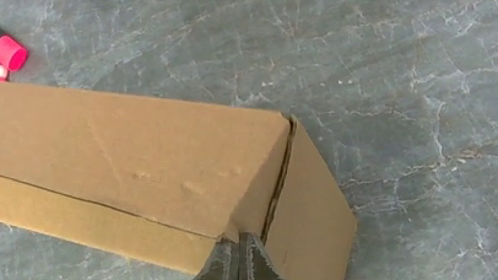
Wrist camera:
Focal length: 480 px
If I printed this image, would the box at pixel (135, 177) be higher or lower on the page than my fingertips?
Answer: higher
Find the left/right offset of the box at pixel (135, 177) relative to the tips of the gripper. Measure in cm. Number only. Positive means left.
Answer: 3.8
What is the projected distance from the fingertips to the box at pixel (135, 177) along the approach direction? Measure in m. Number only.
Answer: 0.031
